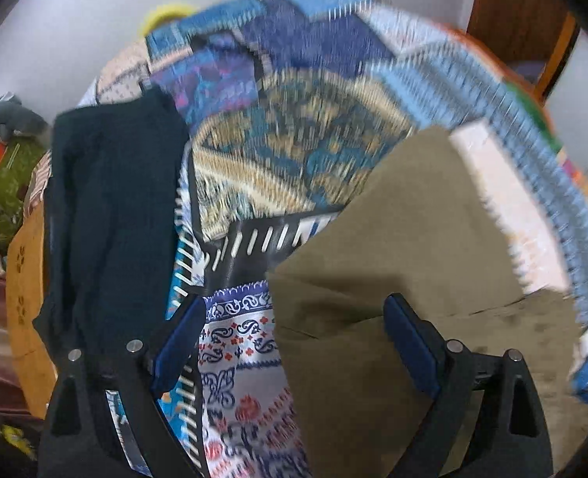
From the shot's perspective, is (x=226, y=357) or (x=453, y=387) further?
(x=226, y=357)

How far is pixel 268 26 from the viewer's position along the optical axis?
0.288m

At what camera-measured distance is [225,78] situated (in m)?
0.299

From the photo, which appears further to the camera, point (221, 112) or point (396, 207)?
point (221, 112)

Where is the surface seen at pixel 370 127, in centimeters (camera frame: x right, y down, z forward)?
(6.8, -9.9, 19.0)

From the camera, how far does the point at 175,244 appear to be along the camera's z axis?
0.551ft

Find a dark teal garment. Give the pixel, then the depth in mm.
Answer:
(110, 213), 197 mm

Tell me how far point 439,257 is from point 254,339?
0.120m

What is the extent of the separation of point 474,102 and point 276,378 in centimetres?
34.9

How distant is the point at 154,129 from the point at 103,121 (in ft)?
0.272

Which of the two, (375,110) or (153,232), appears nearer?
(153,232)

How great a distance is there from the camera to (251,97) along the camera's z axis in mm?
202

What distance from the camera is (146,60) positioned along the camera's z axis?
295 mm

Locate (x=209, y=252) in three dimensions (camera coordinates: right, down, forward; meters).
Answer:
(-0.057, 0.009, 0.157)

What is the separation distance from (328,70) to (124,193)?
0.977 ft

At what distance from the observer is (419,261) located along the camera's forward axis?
12.2 cm

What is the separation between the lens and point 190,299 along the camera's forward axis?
0.320 ft

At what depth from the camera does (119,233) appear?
0.642 feet
